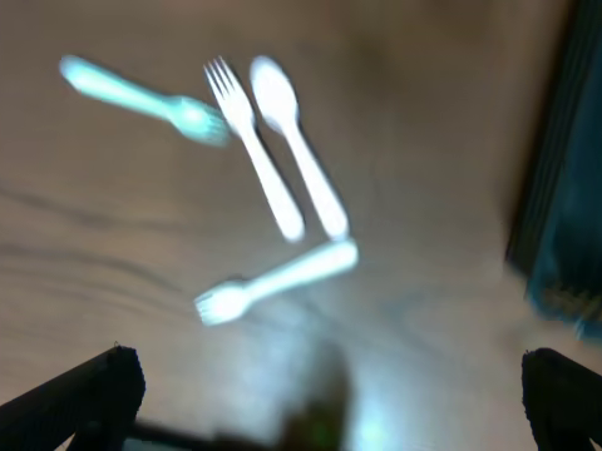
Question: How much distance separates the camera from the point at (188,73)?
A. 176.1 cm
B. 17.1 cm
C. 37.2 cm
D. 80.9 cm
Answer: C.

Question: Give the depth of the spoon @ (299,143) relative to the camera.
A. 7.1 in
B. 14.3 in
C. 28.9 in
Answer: B.

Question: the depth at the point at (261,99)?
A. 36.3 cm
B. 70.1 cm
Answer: A.

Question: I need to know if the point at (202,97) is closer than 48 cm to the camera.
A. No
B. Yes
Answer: B.

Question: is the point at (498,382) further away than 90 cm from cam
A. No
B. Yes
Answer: A.

